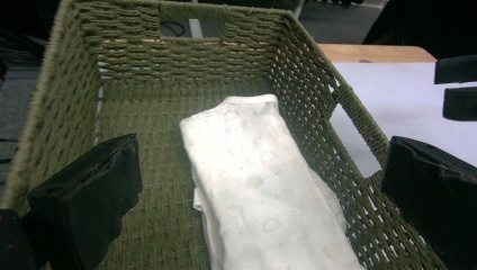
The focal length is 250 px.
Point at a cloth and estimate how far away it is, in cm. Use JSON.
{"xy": [253, 169], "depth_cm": 26.3}
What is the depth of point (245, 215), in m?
0.237
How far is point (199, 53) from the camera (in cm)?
33.7
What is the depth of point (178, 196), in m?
0.257
